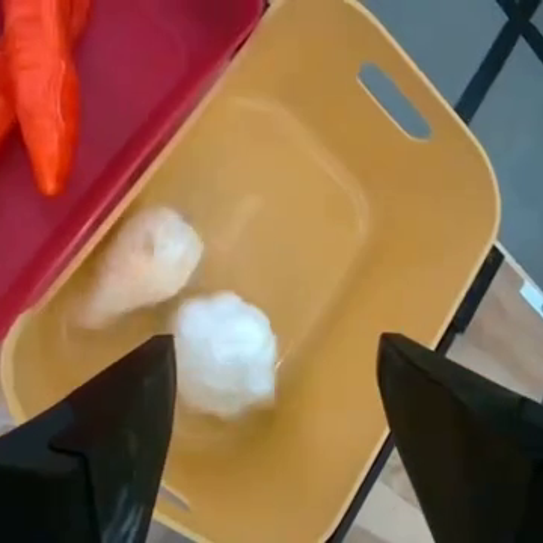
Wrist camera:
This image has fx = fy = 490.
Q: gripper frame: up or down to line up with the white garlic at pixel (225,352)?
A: down
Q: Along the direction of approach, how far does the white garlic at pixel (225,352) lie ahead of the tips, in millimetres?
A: 85 mm
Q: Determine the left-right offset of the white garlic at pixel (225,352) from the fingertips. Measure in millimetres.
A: 13 mm to the left
